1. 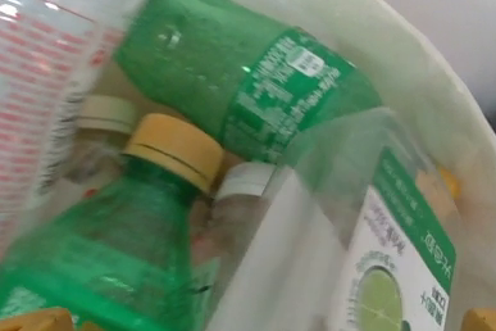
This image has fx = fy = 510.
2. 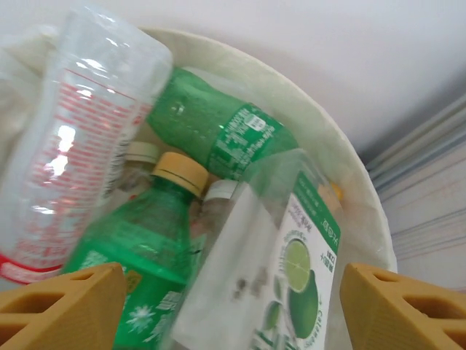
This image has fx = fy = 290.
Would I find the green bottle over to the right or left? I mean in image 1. left
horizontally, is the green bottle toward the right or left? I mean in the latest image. left
